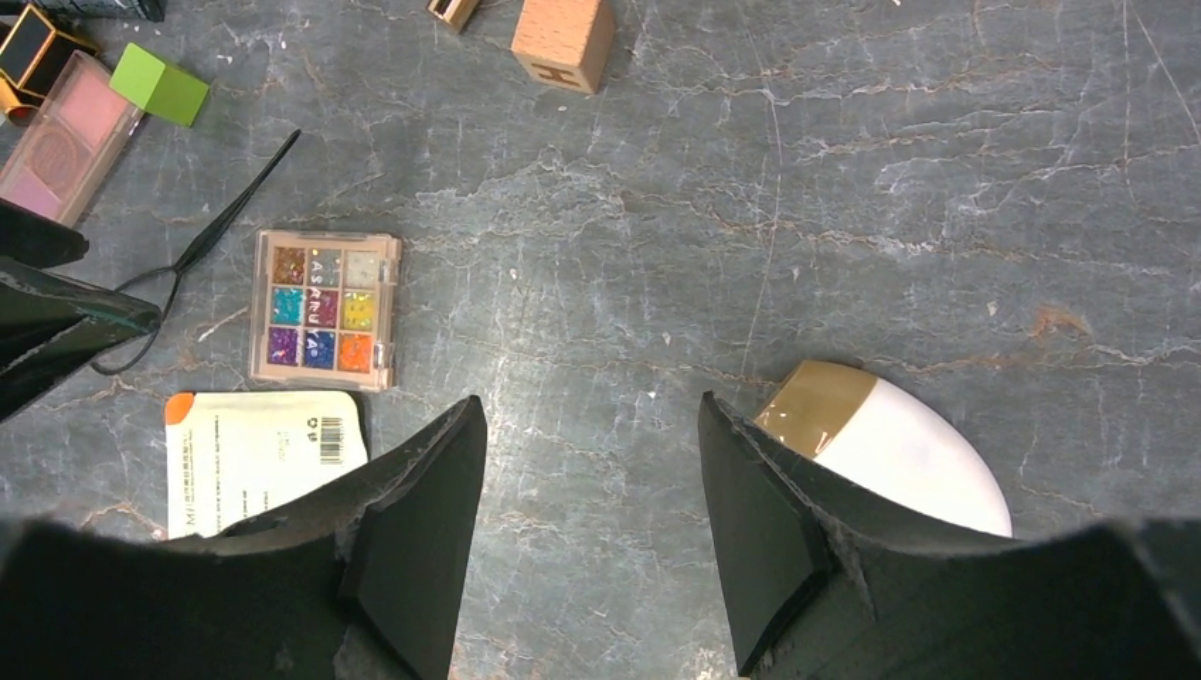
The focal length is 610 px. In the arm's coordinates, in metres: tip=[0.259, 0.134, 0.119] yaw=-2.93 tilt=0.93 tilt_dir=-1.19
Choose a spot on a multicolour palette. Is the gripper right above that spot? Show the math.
Multicolour palette: at (323, 272)
Spot straight below the gripper: (652, 387)
Gap right in the image ≈ -0.153 m
Gap up in the image ≈ 0.052 m
Image right, in the arm's axes = (cos(yaw), sin(yaw)) = (cos(-2.93), sin(-2.93)) = (-0.978, -0.210)
Image up, in the arm's axes = (-sin(yaw), cos(yaw)) = (0.210, -0.978)
Move = gap right × image right + gap up × image up = -0.153 × (-0.978, -0.210) + 0.052 × (0.210, -0.978) = (0.161, -0.019) m
New position = tip + move = (0.259, 0.134) + (0.161, -0.019) = (0.420, 0.115) m
Distance to move = √(0.161² + (-0.019)²) = 0.162 m
Lined up (within 0.02 m)? 0.162 ≥ 0.02, so no
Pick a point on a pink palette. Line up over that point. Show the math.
Pink palette: at (72, 142)
Spot straight below the gripper: (652, 387)
Gap right in the image ≈ -0.296 m
Gap up in the image ≈ 0.123 m
Image right, in the arm's axes = (cos(yaw), sin(yaw)) = (cos(-2.93), sin(-2.93)) = (-0.978, -0.210)
Image up, in the arm's axes = (-sin(yaw), cos(yaw)) = (0.210, -0.978)
Move = gap right × image right + gap up × image up = -0.296 × (-0.978, -0.210) + 0.123 × (0.210, -0.978) = (0.315, -0.058) m
New position = tip + move = (0.259, 0.134) + (0.315, -0.058) = (0.574, 0.076) m
Distance to move = √(0.315² + (-0.058)²) = 0.320 m
Already lined up (within 0.02 m)? 0.320 ≥ 0.02, so no
